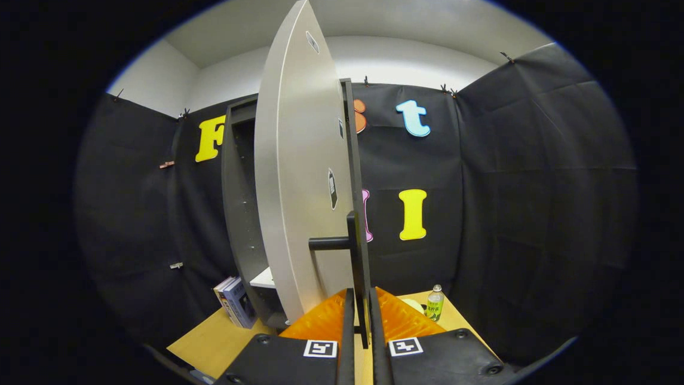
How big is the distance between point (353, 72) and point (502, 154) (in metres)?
1.003

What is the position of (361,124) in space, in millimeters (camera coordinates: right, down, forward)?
(99, -419, 991)

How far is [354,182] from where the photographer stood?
0.391 m

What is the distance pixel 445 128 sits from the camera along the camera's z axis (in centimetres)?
99.3

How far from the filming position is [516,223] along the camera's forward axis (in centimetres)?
60.8

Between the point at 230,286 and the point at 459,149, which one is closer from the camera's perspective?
the point at 230,286

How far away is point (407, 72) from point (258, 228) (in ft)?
4.356

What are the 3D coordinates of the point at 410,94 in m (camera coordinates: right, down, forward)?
(0.396, -0.690, 0.998)

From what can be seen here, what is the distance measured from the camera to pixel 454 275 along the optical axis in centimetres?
100.9

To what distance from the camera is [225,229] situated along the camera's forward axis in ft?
2.782

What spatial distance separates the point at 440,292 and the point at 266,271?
0.639m

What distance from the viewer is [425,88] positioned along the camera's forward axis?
998 mm

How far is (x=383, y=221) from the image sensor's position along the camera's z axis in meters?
1.000

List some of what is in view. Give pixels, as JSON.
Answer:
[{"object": "shoe cabinet door", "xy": [298, 180]}, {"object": "worktop", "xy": [211, 342]}]

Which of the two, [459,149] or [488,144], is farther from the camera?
[459,149]

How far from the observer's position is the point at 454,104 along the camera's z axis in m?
0.980

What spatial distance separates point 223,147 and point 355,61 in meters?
1.072
